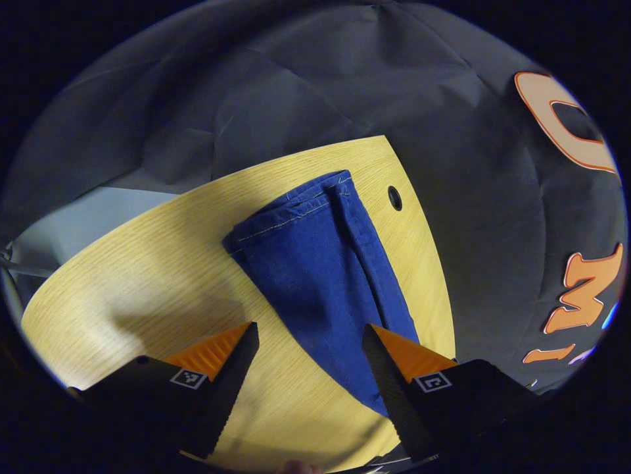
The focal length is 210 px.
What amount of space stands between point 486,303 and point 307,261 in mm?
713

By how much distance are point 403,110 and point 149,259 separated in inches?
23.61

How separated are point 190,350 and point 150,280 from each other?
6.9cm

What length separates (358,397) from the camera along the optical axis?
0.738ft

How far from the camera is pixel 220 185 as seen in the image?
17.9cm

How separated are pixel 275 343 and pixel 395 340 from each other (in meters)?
0.116

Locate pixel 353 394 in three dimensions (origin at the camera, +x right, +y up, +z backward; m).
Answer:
(0.057, -0.261, -0.222)

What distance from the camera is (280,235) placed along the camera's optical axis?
20.2 cm

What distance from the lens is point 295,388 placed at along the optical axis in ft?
0.565

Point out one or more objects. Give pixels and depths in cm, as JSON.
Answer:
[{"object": "table", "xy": [154, 283], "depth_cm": 11.9}, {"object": "cuffs", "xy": [293, 207], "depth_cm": 22.2}, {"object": "overlapped legs", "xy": [325, 276], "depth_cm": 23.4}, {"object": "black cloth wall", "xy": [300, 85], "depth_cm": 41.7}]

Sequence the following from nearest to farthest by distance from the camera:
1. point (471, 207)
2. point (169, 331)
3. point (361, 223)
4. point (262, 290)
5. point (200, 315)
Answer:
point (169, 331)
point (200, 315)
point (262, 290)
point (361, 223)
point (471, 207)

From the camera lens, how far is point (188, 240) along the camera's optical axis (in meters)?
0.148

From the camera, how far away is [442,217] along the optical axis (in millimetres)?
529

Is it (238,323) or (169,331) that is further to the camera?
(238,323)

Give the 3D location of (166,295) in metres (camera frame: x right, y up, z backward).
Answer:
(-0.112, -0.050, -0.124)

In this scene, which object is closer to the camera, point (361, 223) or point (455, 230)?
point (361, 223)

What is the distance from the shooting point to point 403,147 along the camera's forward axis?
491mm

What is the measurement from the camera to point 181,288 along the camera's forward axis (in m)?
0.134
